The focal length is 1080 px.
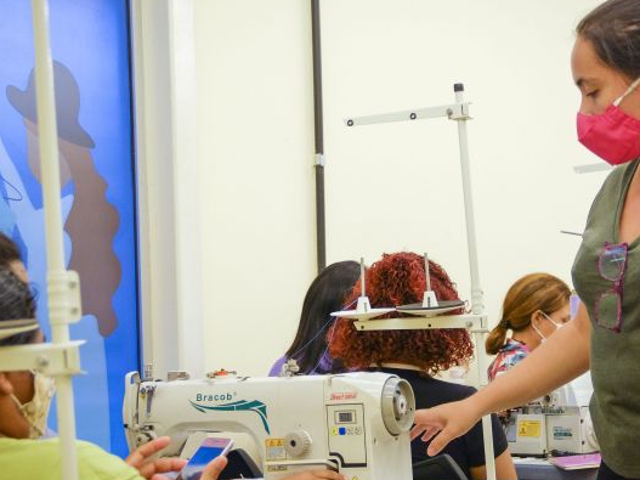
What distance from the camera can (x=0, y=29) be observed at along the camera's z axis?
10.8ft

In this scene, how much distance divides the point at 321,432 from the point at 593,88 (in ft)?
2.79

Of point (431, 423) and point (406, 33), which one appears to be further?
point (406, 33)

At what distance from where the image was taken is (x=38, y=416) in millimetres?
1557

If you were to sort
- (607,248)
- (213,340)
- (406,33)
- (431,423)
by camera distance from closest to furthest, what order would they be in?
(607,248) → (431,423) → (213,340) → (406,33)

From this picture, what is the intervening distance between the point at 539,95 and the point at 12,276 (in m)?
3.84

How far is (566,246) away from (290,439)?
3248mm

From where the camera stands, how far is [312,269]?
13.6ft

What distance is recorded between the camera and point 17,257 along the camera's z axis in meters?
1.93

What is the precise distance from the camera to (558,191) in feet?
16.5

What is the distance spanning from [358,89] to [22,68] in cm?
147

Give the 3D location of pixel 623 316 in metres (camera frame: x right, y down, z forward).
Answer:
(0.42, 0.11, 1.49)

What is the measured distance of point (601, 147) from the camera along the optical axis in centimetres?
162

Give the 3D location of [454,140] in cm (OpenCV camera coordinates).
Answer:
(58, -43, 460)

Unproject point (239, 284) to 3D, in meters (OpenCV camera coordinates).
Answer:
(-0.29, 0.16, 3.92)

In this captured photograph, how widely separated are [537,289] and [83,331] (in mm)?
1597

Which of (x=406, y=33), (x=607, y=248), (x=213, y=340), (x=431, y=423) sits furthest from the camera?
(x=406, y=33)

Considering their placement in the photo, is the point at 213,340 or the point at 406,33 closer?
the point at 213,340

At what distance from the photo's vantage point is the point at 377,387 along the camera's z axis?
6.67ft

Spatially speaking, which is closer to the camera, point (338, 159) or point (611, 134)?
point (611, 134)

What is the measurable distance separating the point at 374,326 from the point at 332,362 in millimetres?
703

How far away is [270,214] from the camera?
4.03 metres

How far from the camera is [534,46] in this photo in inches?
195
